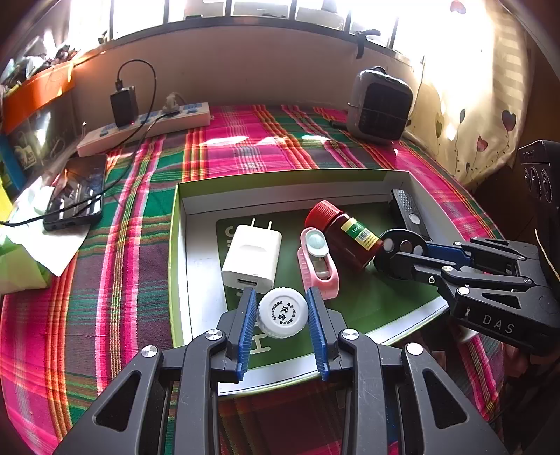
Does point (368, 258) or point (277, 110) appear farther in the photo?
point (277, 110)

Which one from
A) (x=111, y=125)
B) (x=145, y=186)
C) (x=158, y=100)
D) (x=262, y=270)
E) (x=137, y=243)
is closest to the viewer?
(x=262, y=270)

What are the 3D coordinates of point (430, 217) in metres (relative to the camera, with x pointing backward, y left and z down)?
(-0.189, -0.162, -0.021)

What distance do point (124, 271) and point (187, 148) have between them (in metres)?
0.184

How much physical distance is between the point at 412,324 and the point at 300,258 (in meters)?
0.102

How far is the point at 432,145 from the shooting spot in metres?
0.466

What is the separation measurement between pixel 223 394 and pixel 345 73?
603mm

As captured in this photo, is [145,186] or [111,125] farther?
[111,125]

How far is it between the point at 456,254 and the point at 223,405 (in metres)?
0.191

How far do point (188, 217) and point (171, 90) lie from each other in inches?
15.33

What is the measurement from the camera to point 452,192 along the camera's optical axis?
284 mm

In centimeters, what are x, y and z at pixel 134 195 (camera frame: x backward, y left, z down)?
(-18.5, 15.1, -4.5)

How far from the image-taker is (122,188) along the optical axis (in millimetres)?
194

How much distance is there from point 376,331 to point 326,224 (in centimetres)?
8.4

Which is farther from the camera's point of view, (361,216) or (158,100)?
(158,100)

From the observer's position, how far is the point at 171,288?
9.7cm

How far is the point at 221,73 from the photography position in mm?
356

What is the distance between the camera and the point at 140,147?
25.6 cm

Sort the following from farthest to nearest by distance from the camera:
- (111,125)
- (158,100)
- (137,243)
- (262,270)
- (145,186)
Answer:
(158,100) → (111,125) → (145,186) → (137,243) → (262,270)

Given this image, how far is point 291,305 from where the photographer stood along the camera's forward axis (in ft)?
0.381

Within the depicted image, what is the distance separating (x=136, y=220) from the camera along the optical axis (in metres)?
0.165

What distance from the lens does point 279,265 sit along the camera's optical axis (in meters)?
0.154

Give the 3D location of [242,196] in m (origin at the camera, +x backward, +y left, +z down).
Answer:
(-0.176, 0.030, -0.035)
